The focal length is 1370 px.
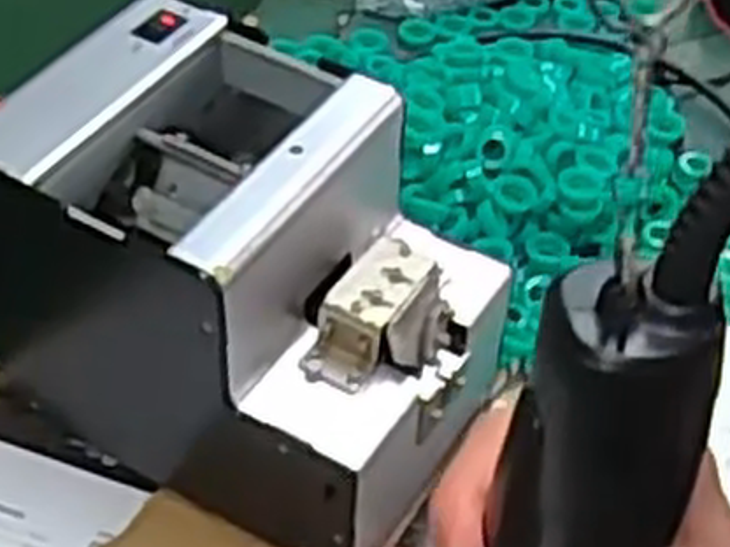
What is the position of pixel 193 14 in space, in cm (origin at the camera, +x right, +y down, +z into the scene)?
(-6.9, -10.5, 56.5)

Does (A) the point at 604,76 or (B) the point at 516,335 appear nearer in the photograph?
(B) the point at 516,335

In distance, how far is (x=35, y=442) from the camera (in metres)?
0.599

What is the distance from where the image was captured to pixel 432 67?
2.514ft

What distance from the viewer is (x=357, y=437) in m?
0.533

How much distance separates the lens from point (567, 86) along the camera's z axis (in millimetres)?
756

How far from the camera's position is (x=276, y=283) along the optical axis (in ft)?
1.786

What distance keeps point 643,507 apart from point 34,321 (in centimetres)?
34.6

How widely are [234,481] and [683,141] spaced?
326 millimetres

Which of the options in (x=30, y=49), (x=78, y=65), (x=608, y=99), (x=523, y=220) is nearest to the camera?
(x=78, y=65)

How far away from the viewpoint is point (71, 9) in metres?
1.810

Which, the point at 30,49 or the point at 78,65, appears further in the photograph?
the point at 30,49

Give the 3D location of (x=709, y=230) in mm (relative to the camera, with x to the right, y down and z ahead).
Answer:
(66, -8, 262)

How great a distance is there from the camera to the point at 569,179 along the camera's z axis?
69.4cm

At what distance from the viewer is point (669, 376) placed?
0.877 feet

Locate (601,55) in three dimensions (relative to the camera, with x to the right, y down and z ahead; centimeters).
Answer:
(13.7, -12.7, 79.4)

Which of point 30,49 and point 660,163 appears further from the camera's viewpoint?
point 30,49

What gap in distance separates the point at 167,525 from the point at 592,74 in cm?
36.7

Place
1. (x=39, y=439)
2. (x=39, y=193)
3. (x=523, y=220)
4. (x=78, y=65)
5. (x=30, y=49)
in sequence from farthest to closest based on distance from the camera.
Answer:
1. (x=30, y=49)
2. (x=523, y=220)
3. (x=39, y=439)
4. (x=78, y=65)
5. (x=39, y=193)

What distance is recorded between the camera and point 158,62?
1.799ft

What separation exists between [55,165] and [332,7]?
38.0cm

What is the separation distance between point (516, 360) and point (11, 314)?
0.228m

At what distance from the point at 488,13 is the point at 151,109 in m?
0.349
